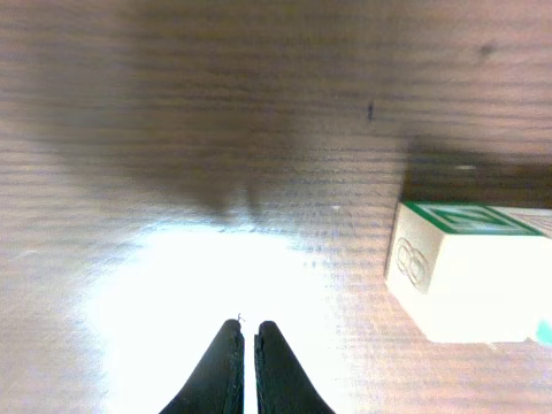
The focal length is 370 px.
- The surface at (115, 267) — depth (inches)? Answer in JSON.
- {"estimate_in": 4.6}
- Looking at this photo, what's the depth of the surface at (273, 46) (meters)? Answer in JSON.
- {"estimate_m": 0.104}
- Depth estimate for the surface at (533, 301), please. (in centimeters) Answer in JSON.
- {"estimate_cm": 10.5}
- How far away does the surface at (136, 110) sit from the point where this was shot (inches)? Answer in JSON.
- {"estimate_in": 4.1}
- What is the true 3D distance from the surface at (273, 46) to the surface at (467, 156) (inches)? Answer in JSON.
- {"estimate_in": 2.8}
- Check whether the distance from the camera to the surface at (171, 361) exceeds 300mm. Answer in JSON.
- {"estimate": false}
